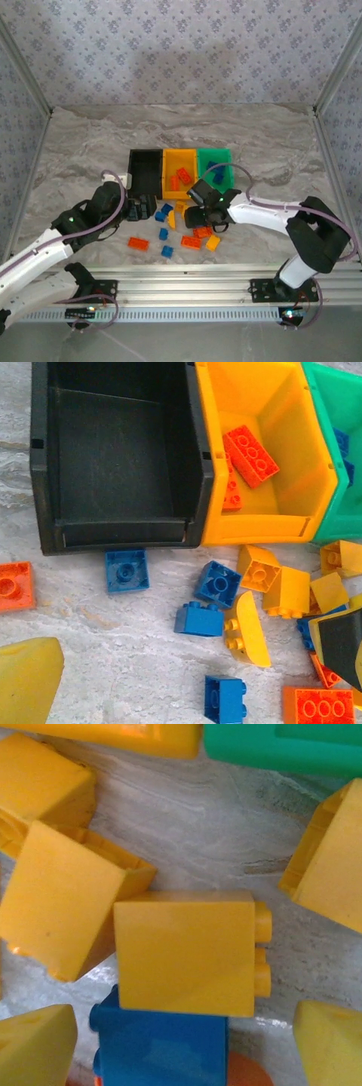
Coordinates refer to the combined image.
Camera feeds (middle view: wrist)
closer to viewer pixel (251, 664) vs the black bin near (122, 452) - pixel (251, 664)
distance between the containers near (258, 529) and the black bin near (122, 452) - 15 centimeters
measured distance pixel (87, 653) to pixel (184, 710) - 9 centimeters
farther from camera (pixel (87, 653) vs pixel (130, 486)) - pixel (130, 486)
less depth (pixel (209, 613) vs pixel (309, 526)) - pixel (209, 613)
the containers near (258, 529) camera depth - 26 centimeters
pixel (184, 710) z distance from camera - 24 centimeters
